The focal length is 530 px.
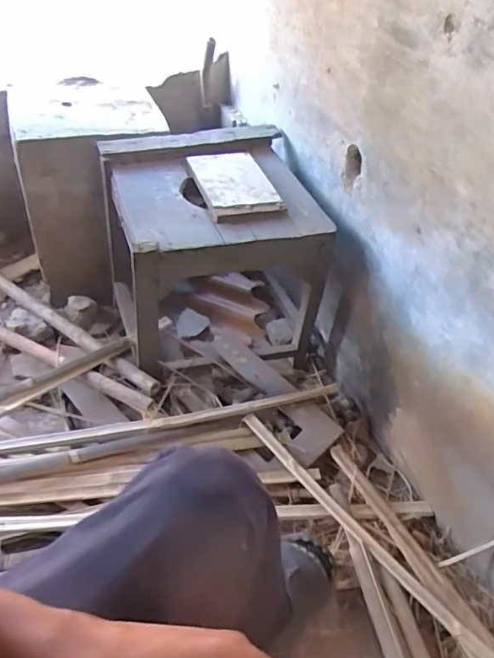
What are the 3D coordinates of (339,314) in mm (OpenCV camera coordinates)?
(222, -35, 1280)

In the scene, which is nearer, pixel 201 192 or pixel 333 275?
pixel 201 192

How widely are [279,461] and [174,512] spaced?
0.679 meters

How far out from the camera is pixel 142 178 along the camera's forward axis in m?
1.170

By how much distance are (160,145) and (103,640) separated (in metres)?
1.120

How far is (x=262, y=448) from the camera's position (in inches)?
45.19

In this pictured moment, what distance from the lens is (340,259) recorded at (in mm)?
1243

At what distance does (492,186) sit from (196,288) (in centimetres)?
90.2

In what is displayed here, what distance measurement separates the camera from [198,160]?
1.217 m

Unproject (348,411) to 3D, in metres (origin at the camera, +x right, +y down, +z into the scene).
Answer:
(0.237, 0.192, 1.252)

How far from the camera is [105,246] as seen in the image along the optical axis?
54.87 inches

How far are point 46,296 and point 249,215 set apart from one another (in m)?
0.714

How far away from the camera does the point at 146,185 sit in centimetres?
116.2

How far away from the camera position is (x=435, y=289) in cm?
93.2

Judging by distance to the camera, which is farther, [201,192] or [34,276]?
[34,276]

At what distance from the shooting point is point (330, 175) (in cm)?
117.7

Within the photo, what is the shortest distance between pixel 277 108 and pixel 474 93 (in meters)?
0.660

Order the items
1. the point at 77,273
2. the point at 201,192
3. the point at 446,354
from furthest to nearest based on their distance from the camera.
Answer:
the point at 77,273 → the point at 201,192 → the point at 446,354

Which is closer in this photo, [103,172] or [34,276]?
[103,172]

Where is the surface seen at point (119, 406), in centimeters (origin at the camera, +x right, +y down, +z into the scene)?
(-29.1, 17.6, 122.9)

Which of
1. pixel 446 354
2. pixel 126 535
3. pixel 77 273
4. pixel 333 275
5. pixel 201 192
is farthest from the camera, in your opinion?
pixel 77 273

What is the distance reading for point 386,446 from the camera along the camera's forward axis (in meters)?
1.174

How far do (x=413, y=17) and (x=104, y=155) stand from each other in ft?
2.293
